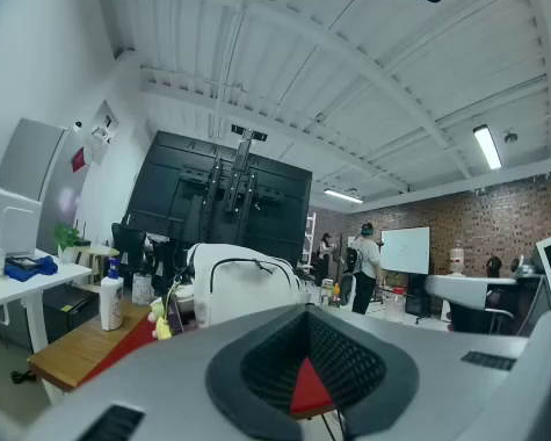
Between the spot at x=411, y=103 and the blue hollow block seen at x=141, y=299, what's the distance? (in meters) Not in frame.
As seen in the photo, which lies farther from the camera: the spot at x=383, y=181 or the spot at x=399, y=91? The spot at x=383, y=181.
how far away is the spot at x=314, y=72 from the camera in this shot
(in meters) Around 1.66 metres.
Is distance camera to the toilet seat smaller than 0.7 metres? No toilet seat in view.
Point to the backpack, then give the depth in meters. x=238, y=276, 0.47 metres
